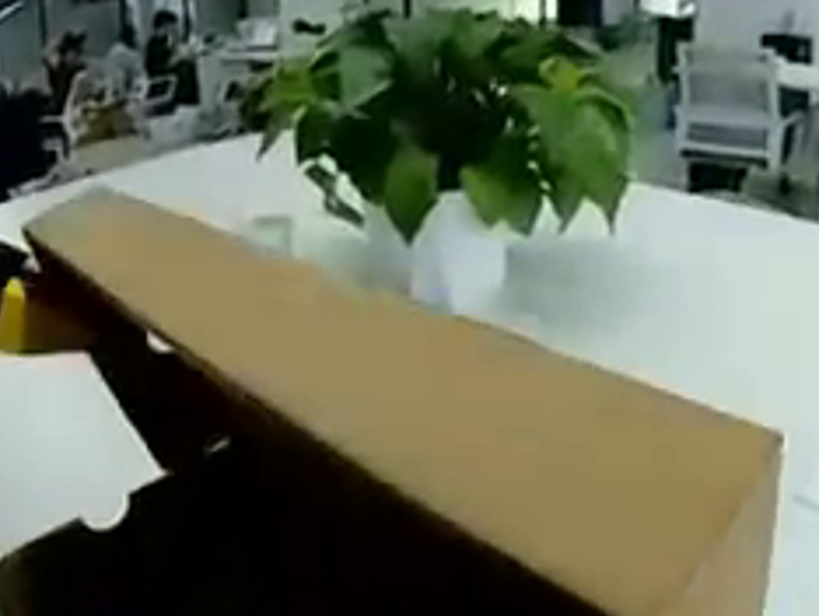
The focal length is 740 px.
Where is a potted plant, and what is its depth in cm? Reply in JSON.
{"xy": [463, 120], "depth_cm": 62.0}
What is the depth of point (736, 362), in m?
0.64
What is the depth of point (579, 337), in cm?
68.8
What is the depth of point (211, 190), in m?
1.26
